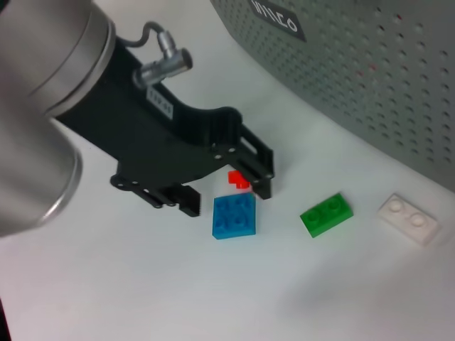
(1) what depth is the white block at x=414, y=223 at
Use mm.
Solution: around 261 mm
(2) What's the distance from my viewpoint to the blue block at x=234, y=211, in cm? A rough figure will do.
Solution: around 32 cm
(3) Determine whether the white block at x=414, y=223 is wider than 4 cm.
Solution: no
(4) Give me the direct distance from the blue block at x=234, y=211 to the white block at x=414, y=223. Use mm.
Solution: around 121 mm
